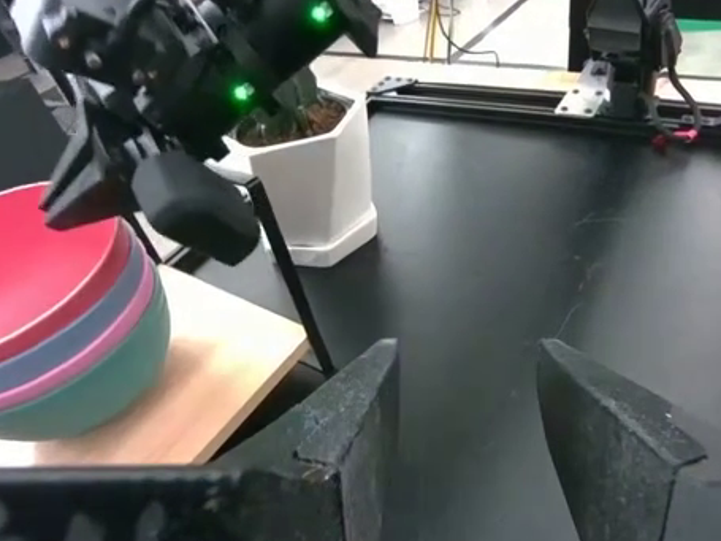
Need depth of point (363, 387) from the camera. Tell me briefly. Point (363, 387) sits about 8.1 cm away.
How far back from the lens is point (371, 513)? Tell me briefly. I'd estimate 7.9 cm.
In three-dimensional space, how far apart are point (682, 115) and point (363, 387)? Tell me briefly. They're about 68.9 cm apart.
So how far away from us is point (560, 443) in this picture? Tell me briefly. The camera is 8.8 cm from point (560, 443).
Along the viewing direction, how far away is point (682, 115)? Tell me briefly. It's roughly 59.7 cm from the lens.
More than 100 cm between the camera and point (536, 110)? no
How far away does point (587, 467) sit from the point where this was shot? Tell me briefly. It's about 7.7 cm away.
